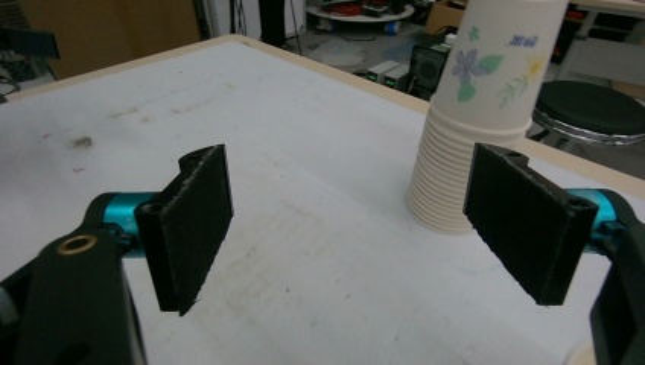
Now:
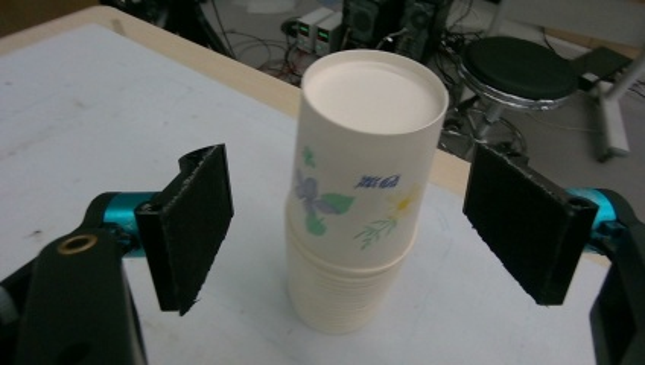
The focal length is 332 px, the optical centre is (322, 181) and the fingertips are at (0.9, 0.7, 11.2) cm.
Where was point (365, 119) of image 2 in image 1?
out of view
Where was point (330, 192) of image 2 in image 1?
[487, 55]
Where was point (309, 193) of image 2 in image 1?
[467, 65]
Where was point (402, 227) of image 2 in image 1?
[530, 92]
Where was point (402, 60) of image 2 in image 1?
out of view
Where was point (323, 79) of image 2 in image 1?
out of view
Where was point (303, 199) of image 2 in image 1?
[459, 74]
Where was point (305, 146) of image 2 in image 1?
[471, 26]
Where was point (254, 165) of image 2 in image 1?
[368, 128]
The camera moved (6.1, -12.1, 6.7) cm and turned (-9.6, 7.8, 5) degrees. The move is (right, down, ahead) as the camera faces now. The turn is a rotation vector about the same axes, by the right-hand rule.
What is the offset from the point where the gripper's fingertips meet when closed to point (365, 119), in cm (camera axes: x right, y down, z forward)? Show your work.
Same point in image 1: out of view, so can't triangulate
Depth ≈ 10.7 cm
Right of the camera = (x − centre x) × depth / focal length = (365 − 322) × 10.7 / 332 = 1.4 cm
Down from the camera = (y − centre y) × depth / focal length = (119 − 181) × 10.7 / 332 = -2.0 cm
From the fingertips = (right, down, depth) − fingertips = (1.4, -2.0, 10.7) − (0.9, 0.7, 11.2) = (0.5, -2.7, -0.5) cm
Would the fingertips close on that exact spot? no
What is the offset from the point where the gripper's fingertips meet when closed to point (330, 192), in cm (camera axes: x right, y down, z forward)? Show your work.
Same point in image 1: (487, 55)
Lens distortion: small
Corrected for the turn = (487, 55) rotated by (9.6, -7.8, -5) degrees = (431, -17)
Shift in y = -17 − 192 = -209 px
Pixels from centre = -17 − 181 = -198 px
Depth = (focal length × move down − pixels from centre × move ahead) / shift = (332 × (-12.1) − (-198) × 6.7) / (-209) = (-4017.2 − (-1326.6)) / (-209) = -2690.6 / (-209) = 12.9 cm
Right of the camera = (x − centre x) × depth / focal length = (330 − 322) × 12.9 / 332 = 0.3 cm
Down from the camera = (y − centre y) × depth / focal length = (192 − 181) × 12.9 / 332 = 0.4 cm
From the fingertips = (right, down, depth) − fingertips = (0.3, 0.4, 12.9) − (0.9, 0.7, 11.2) = (-0.6, -0.3, 1.7) cm
Would the fingertips close on that exact spot? no
